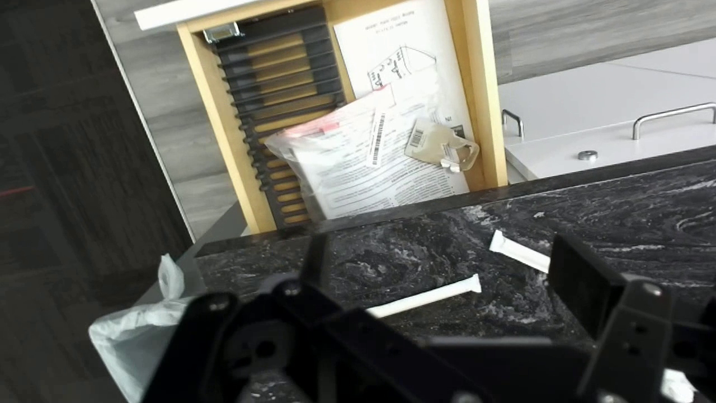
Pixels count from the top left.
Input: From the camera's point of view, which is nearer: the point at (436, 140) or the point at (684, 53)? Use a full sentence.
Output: Of the point at (436, 140) and the point at (684, 53), the lower depth value goes to the point at (436, 140).
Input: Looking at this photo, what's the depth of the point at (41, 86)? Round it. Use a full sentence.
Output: The point at (41, 86) lies at roughly 1.26 m from the camera.
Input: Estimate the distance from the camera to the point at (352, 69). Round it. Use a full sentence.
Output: The distance between the lens and the point at (352, 69) is 0.56 m.
